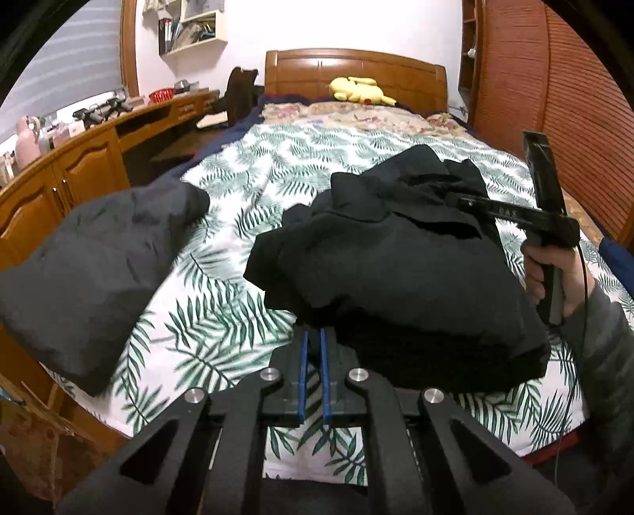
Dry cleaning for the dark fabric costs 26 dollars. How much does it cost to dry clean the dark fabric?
26 dollars.
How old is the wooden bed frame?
I can't tell the bed frame's age from the photo.
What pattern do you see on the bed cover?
It has green leaf fronds printed on a white background.
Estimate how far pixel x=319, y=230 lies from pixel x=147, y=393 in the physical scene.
217 mm
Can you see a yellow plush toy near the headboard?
Yes, a yellow plush toy is lying near the headboard.
